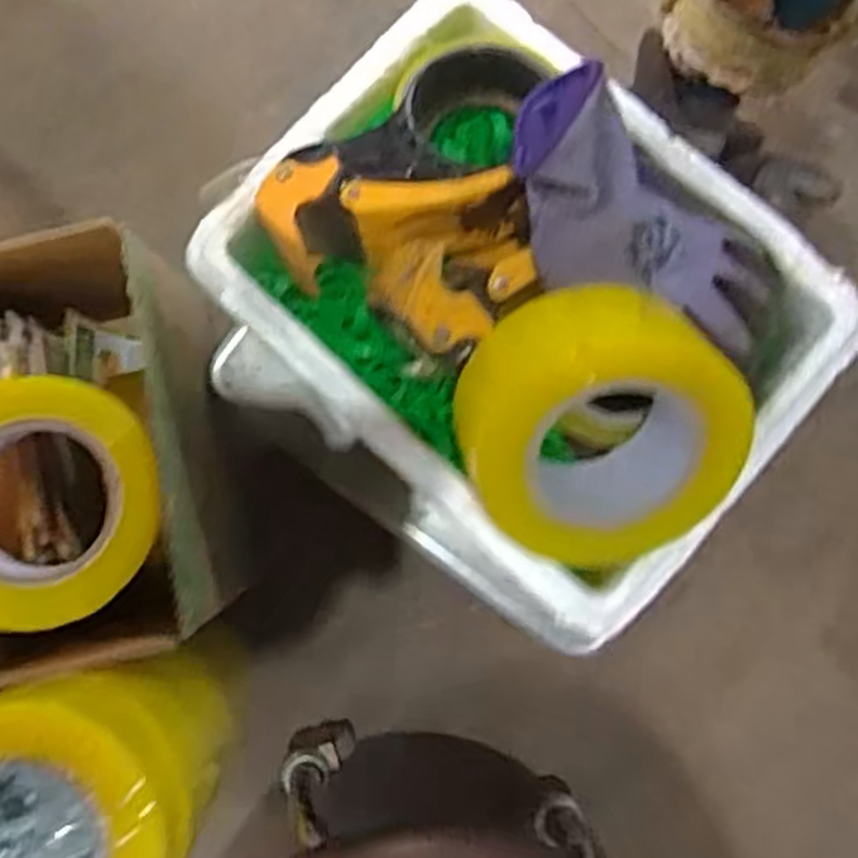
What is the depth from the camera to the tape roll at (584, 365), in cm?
40.6
